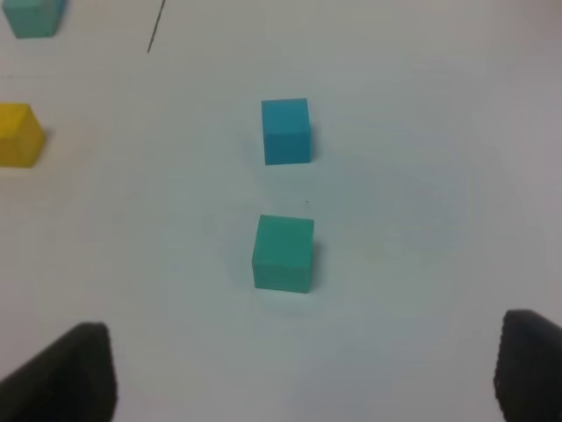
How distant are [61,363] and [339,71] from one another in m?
0.492

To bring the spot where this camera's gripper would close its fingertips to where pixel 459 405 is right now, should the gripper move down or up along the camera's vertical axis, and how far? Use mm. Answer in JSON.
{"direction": "down", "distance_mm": 89}

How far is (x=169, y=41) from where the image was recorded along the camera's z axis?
23.09 inches

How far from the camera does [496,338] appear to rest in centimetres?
36.1

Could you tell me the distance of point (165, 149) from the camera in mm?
483

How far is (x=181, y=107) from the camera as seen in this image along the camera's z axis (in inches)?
20.39

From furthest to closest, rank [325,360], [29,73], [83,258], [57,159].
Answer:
[29,73]
[57,159]
[83,258]
[325,360]

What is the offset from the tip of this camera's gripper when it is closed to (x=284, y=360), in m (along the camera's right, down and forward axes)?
(-0.001, 0.067, 0.236)

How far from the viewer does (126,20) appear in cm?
61.5

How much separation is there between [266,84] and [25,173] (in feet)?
0.786

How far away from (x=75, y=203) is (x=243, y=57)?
0.781ft

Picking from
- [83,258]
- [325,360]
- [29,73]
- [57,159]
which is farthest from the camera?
[29,73]

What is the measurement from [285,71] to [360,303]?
275mm

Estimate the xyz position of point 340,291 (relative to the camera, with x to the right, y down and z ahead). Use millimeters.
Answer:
(45, 56, 386)

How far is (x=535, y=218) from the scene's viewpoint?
422mm

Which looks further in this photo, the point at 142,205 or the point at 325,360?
the point at 142,205

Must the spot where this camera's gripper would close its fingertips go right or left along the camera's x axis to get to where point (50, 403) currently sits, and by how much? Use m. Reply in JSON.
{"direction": "left", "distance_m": 0.044}

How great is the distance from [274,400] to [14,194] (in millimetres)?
284

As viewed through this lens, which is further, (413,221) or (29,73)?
(29,73)

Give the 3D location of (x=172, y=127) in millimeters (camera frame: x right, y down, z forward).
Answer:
(-101, -83, 501)

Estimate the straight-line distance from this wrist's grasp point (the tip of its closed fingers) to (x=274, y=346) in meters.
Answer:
0.249

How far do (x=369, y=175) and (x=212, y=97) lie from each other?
181 millimetres

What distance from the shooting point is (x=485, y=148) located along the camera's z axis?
471 millimetres

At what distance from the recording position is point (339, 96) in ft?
1.713

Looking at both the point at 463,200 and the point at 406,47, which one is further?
the point at 406,47

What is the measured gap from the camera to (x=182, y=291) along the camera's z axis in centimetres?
39.0

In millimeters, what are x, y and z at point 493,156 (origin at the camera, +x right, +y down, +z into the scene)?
(187, -51, 465)
